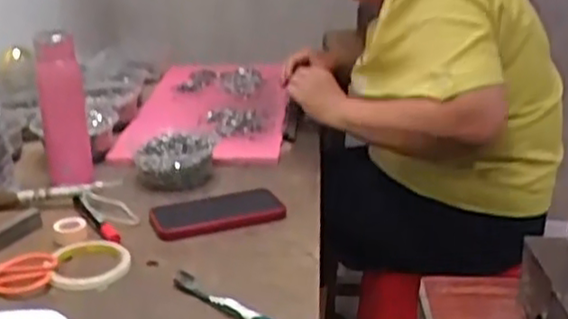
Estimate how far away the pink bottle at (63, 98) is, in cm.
101.4
